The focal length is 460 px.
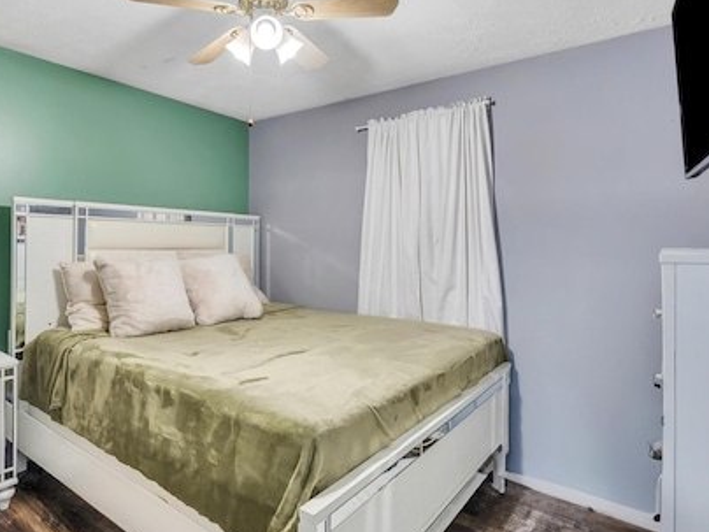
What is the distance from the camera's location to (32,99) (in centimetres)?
237

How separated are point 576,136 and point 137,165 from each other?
2723 mm

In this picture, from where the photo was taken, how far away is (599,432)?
264cm

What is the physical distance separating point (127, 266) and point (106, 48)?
48.2 inches

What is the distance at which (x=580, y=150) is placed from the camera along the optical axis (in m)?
2.63

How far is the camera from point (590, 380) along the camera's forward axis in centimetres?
265

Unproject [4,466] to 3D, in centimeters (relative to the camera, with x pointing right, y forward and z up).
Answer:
(-165, 196, -94)

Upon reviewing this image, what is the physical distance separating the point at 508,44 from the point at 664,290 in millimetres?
1635

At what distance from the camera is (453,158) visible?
2.91 metres

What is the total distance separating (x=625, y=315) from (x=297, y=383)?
6.00ft

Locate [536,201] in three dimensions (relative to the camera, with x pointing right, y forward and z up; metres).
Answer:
(0.99, 2.75, 0.38)

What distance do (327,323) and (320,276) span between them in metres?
0.86

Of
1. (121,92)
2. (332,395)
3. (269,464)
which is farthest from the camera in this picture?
(121,92)

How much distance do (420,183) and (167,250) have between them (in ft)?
5.87

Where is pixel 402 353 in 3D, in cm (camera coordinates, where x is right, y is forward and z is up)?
(19, 209, -38)

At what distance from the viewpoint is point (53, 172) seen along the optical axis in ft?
8.21

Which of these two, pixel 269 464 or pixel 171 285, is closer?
pixel 269 464

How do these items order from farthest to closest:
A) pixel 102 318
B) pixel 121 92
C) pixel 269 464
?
pixel 121 92 > pixel 102 318 > pixel 269 464

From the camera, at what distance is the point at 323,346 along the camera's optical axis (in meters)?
2.16

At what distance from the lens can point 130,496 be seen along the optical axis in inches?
66.2

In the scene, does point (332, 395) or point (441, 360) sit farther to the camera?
point (441, 360)

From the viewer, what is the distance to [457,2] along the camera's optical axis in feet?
6.83

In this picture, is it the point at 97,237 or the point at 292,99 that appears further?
the point at 292,99
